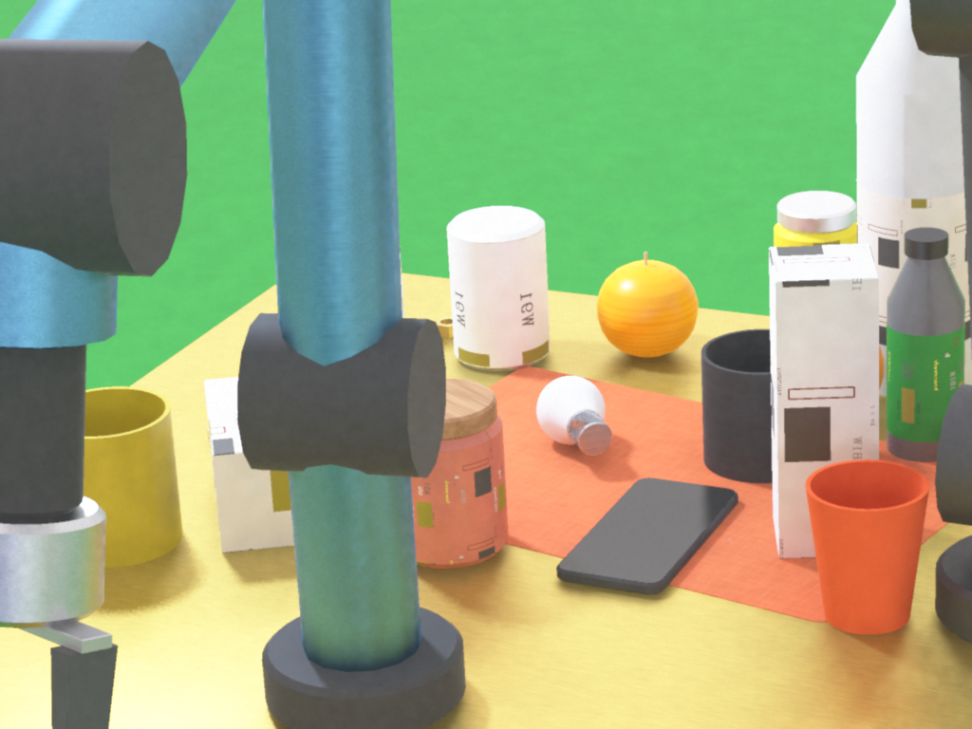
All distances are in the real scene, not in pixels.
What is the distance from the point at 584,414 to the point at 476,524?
17.7cm

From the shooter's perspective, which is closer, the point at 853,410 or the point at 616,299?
the point at 853,410

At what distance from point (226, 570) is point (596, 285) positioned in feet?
7.75

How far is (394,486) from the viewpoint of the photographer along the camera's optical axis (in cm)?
166.9

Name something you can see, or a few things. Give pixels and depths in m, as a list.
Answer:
- can [498,288]: 2.178 m
- box [820,374]: 1.836 m

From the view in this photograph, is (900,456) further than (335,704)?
Yes

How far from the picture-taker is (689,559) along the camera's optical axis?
1.89m

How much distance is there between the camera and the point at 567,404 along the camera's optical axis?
80.43 inches

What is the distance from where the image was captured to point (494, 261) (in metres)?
2.17

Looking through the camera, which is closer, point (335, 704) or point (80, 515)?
point (80, 515)

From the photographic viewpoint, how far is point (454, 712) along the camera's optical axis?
1720 mm

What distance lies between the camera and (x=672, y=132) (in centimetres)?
489.7

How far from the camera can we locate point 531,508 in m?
1.98

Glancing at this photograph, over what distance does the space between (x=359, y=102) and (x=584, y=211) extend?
2.96m

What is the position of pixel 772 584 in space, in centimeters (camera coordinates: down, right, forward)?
(14.0, 18.3, 185.3)

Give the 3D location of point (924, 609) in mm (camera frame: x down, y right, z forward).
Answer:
(153, 274, 1812)

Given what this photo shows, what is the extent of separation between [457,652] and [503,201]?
9.583 ft

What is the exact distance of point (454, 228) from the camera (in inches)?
86.12
